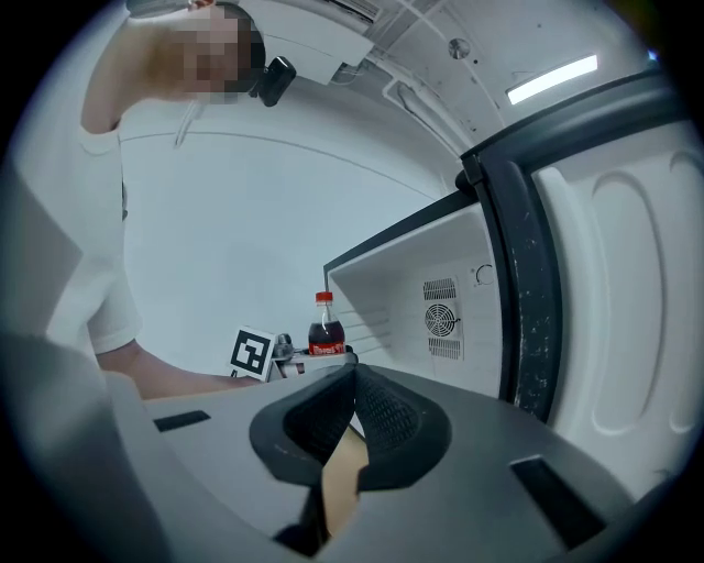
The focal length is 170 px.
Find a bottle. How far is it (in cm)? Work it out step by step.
Location: (323, 333)
Edge pixels: (311, 323), (340, 323)
Size in the image = 340 - 311 = 29 px
Physical size ~ 4.7 cm
Depth = focal length * physical size / size in the image = 170 * 4.7 / 29 = 27.6 cm
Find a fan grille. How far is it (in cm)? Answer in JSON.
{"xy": [441, 319], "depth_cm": 36.4}
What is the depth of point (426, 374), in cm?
41.5
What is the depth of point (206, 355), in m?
0.537
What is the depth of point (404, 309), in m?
0.483
